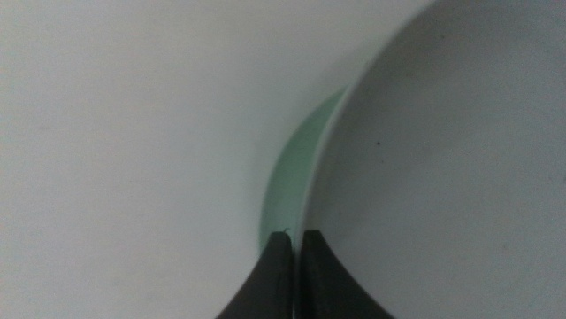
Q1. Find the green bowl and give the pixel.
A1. (296,177)

